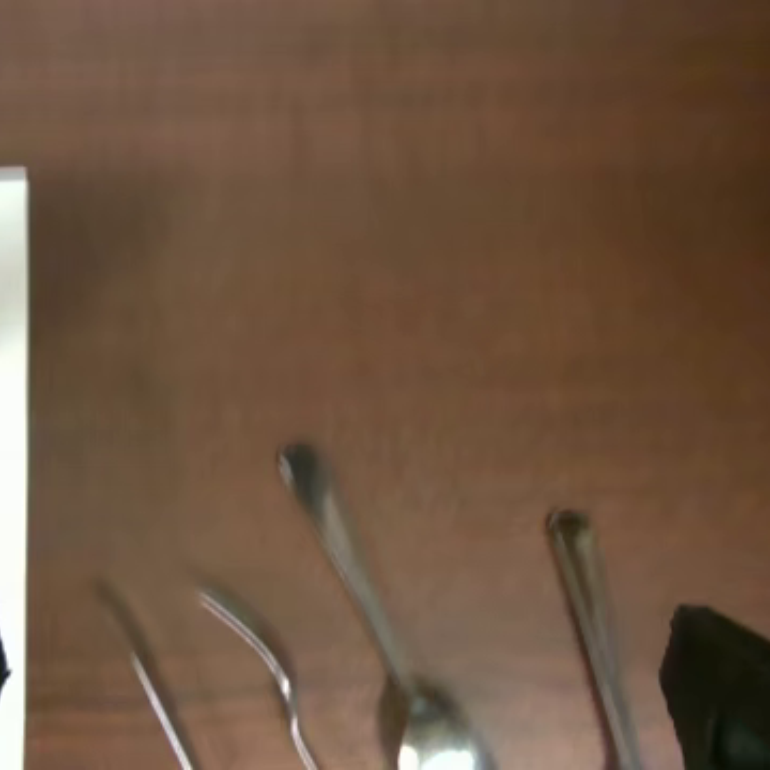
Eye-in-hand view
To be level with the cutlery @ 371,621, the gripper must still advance 6.6 in.
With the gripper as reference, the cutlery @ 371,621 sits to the right.
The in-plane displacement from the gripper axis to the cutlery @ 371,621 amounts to 0.8 in to the right and 6.1 in down.
